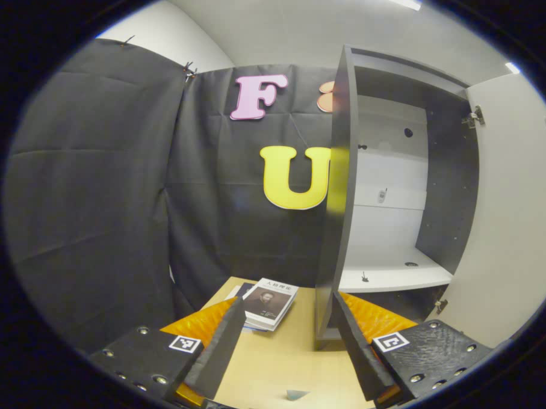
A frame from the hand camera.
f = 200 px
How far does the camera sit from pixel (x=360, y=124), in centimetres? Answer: 61.7
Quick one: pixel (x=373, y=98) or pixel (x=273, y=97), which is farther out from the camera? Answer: pixel (x=273, y=97)
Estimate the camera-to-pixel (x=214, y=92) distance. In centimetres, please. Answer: 95.0
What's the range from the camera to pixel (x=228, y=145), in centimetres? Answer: 95.7
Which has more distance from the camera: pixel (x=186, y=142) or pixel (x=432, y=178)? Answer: pixel (x=186, y=142)
